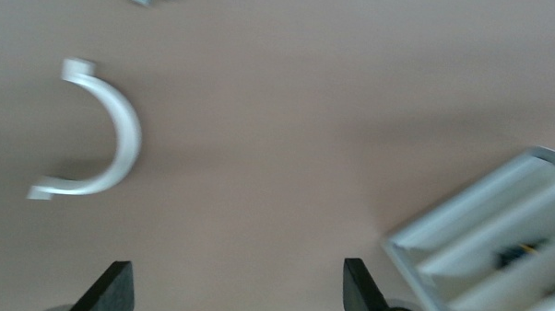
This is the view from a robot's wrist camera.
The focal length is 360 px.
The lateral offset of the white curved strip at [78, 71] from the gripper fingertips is 8.4 in to the left.
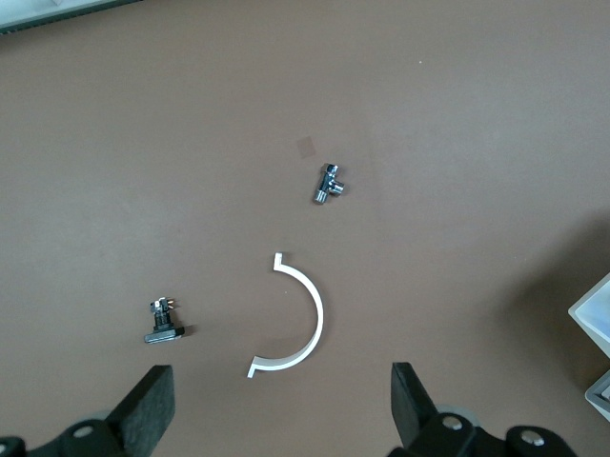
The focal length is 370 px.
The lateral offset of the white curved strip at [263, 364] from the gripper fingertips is 2.3 in to the left.
